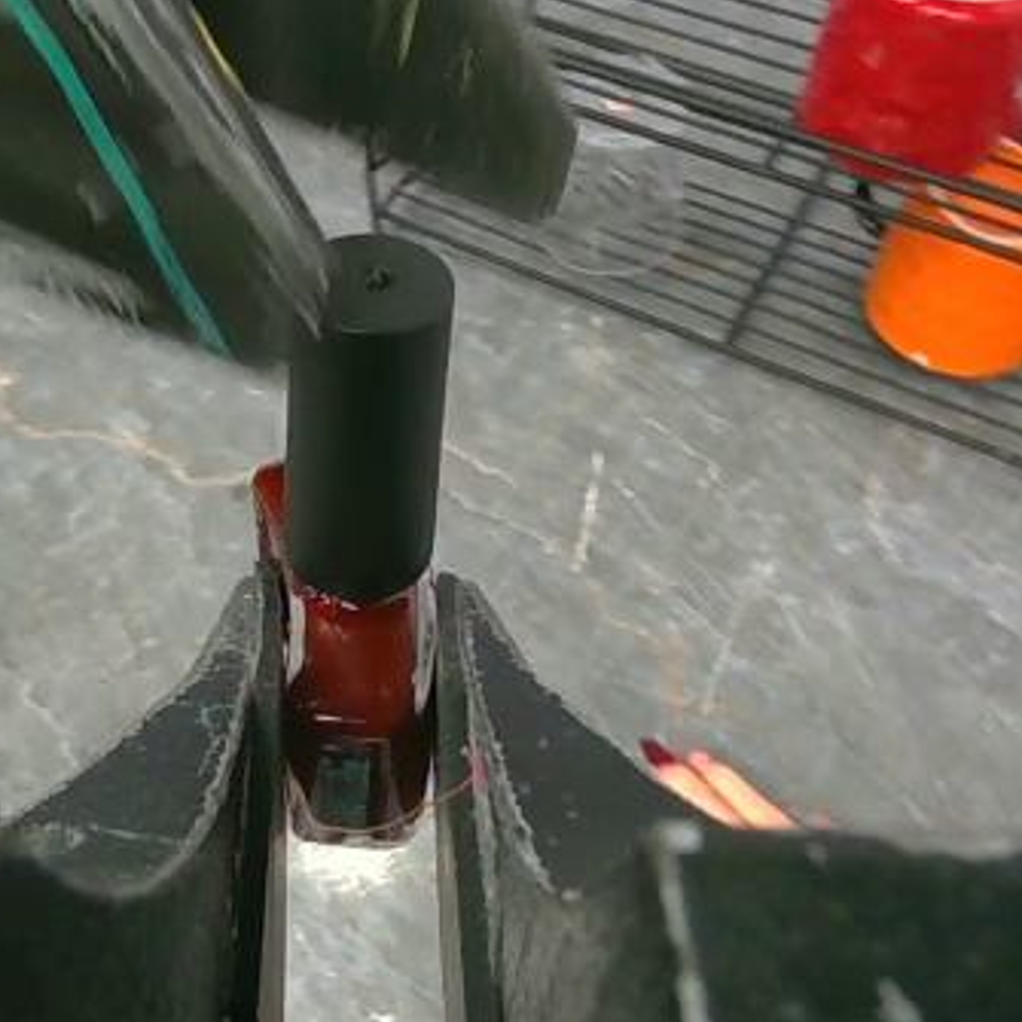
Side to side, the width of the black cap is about 1.4 centimetres.
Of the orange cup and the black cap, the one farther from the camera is the orange cup.
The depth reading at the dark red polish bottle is 11.5 centimetres.
